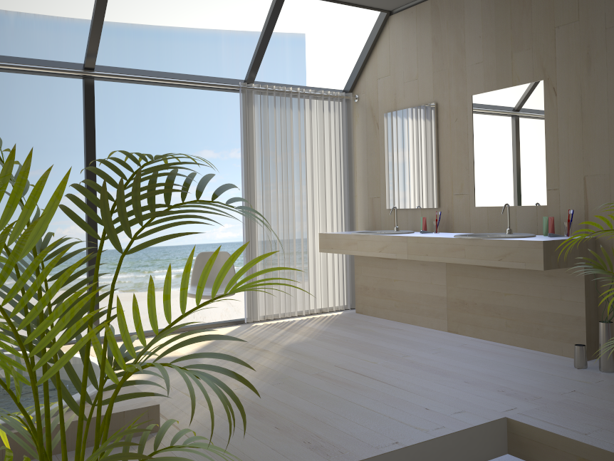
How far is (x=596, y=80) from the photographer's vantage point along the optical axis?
13.0 ft

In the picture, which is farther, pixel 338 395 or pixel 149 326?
pixel 149 326

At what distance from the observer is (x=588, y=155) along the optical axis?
158 inches

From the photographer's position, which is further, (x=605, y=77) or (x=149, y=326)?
(x=149, y=326)

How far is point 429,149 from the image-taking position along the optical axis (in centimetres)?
522

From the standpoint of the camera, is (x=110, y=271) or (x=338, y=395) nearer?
(x=338, y=395)

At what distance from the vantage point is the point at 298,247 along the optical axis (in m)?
5.76

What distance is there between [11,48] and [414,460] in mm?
14105

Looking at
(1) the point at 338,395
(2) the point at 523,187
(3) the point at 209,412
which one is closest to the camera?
(3) the point at 209,412

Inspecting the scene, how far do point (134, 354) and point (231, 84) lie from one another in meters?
4.41

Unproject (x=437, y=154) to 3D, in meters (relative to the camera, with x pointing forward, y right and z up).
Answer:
(5.17, 1.08, 0.62)

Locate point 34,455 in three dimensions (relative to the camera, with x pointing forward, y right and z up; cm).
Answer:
(131, -55, -46)

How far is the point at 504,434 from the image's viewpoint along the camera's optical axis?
297cm

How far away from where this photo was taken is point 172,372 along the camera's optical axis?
3.99 metres

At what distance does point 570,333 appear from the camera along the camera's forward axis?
13.3ft

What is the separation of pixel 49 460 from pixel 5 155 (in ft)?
46.5

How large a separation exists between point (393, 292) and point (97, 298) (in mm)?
4285

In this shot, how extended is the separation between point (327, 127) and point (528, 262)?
8.66 ft

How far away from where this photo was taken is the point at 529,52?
172 inches

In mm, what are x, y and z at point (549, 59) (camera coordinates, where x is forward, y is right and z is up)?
(4232, 1654, 1165)

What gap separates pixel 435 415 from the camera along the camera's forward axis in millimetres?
3044

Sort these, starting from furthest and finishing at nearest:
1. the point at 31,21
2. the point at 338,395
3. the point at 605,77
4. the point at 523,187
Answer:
the point at 31,21, the point at 523,187, the point at 605,77, the point at 338,395

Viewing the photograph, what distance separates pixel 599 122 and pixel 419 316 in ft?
6.96
